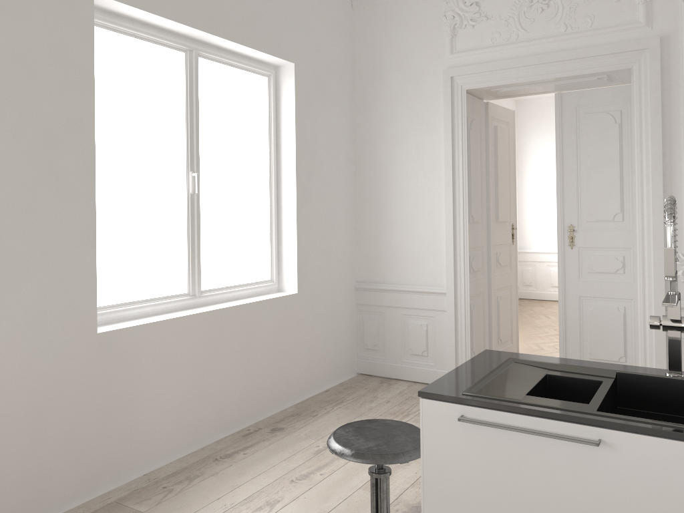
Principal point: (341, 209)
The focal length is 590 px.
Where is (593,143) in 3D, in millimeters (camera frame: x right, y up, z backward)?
(2028, 527, -4762)

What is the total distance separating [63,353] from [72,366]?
0.09m

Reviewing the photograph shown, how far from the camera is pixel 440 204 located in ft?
16.0

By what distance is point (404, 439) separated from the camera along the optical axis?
7.22 ft

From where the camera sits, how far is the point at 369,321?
5202mm

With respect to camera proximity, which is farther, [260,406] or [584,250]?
[584,250]

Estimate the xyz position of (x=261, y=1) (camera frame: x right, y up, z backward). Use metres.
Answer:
(-0.58, 1.49, -4.23)

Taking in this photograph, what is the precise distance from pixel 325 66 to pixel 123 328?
2.73m

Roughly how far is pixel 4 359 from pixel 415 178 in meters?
3.30

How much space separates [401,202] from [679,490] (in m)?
3.73

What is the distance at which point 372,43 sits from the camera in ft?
17.1

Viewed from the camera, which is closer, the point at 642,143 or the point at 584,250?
the point at 642,143

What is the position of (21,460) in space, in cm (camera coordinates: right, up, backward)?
(-147, -115, -271)

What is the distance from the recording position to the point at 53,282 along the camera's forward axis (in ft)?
9.38

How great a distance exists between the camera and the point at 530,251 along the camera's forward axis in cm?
957

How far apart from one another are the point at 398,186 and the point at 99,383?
2881 mm

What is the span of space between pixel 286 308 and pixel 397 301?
3.59 ft

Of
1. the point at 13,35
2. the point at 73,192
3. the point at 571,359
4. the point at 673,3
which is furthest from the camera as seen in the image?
the point at 673,3

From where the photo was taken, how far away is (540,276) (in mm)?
9518

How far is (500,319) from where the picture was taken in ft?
17.6

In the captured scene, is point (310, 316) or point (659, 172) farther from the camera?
point (310, 316)

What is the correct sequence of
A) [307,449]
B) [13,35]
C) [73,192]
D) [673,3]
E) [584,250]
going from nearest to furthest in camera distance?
[13,35] < [73,192] < [307,449] < [673,3] < [584,250]

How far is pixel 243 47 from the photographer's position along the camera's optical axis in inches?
162
